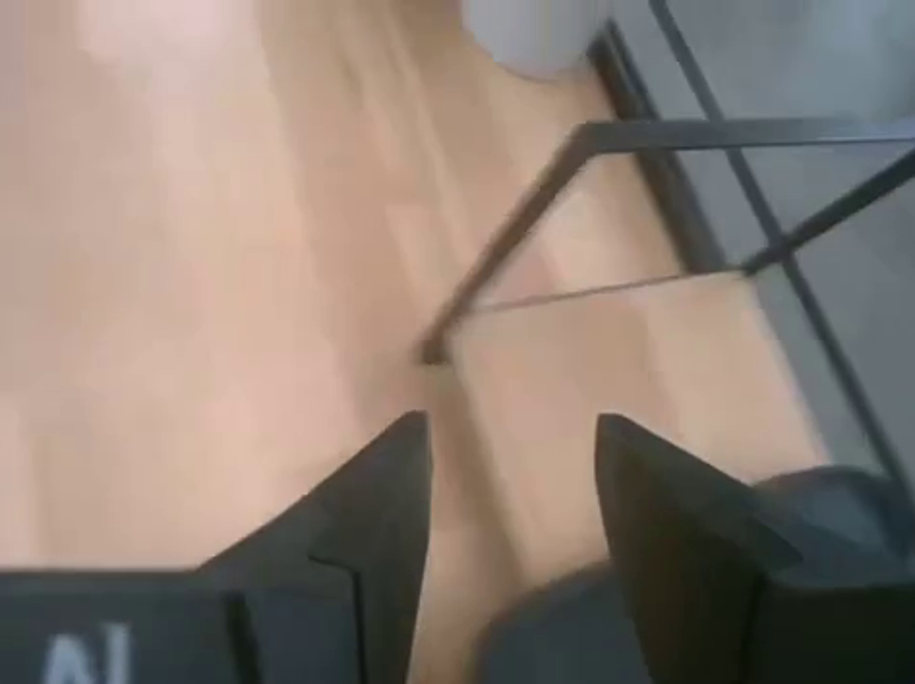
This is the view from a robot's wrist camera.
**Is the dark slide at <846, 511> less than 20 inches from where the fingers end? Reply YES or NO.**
YES

